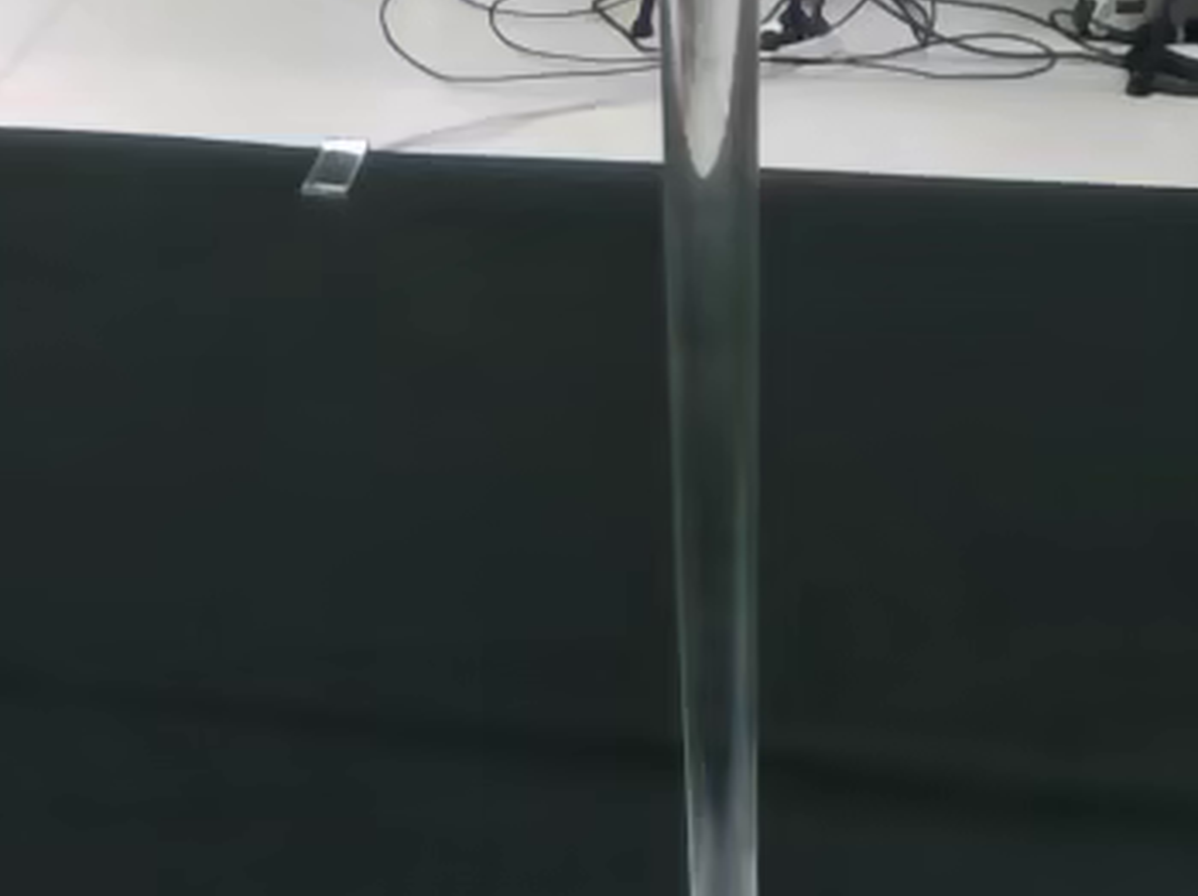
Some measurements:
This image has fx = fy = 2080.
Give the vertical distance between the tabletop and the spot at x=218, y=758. ~0.000 m.
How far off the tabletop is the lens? ~0.363 m.
